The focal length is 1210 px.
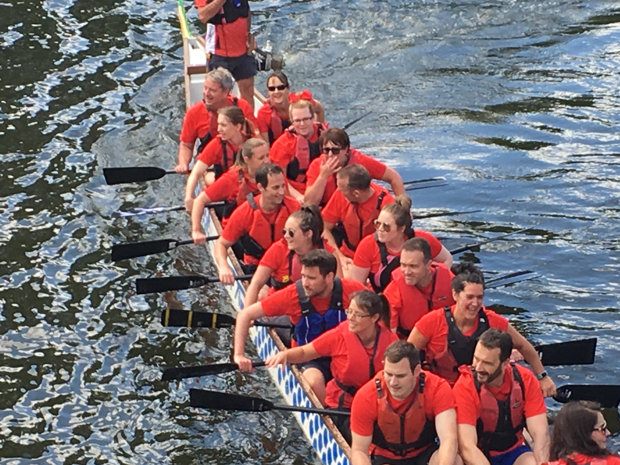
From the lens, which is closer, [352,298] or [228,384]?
[352,298]

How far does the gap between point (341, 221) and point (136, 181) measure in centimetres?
417

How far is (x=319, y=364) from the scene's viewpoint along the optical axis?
1192 cm

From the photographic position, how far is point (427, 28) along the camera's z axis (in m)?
22.5

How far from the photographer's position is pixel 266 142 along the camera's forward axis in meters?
14.1

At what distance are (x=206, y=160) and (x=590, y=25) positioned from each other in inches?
382

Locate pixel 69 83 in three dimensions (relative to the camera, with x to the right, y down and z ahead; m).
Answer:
(-4.15, -2.57, 21.06)

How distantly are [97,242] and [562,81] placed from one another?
8.48m

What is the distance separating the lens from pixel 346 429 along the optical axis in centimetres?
1106

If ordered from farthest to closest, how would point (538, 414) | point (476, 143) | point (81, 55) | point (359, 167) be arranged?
point (81, 55) → point (476, 143) → point (359, 167) → point (538, 414)

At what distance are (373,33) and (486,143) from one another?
4974 millimetres

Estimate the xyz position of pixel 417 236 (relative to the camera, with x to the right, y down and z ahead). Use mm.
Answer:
(1062, 42, 11915)

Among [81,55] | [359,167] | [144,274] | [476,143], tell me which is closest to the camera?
[359,167]

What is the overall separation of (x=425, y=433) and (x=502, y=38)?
13.2m

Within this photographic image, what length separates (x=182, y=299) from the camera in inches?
598

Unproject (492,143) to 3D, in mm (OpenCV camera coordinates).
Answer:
(2772, -1352, 18357)

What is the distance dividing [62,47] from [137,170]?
691 cm

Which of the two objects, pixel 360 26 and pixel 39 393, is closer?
pixel 39 393

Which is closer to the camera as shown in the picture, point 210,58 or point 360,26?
point 210,58

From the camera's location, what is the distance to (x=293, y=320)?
39.6ft

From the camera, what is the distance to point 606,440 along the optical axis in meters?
9.87

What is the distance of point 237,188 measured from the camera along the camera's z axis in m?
14.8

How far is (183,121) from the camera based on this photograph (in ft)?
64.1
